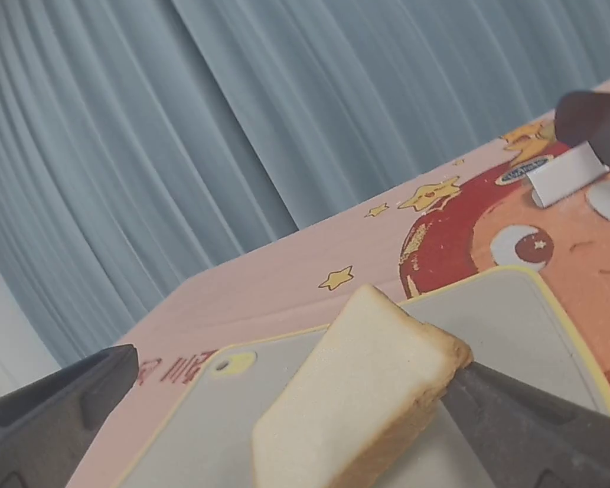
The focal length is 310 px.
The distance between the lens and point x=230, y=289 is 0.439 metres.
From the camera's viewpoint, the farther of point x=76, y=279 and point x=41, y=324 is point x=41, y=324.
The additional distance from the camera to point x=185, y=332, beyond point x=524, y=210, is 0.152 metres.
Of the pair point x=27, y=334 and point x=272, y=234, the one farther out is point x=27, y=334.
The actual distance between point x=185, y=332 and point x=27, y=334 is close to 3.272 metres.
